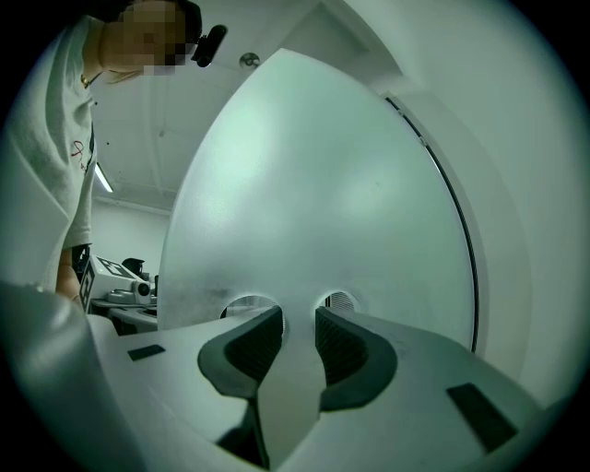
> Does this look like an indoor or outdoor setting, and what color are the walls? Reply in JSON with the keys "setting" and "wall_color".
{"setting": "indoor", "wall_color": "white"}
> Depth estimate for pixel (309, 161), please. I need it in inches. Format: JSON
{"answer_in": 4.6}
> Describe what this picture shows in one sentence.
A fisheye view past two dark, ridged gripper fingers shows a large, smooth, pale curved surface with two round openings near its bottom, and a person in a light T-shirt with a pixelated face standing on the left.
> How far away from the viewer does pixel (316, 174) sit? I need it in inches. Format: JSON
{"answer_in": 4.6}
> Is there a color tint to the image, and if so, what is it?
Yes, a slight green tint
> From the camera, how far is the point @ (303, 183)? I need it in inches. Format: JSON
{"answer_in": 4.5}
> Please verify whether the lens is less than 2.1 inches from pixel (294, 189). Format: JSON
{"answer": false}
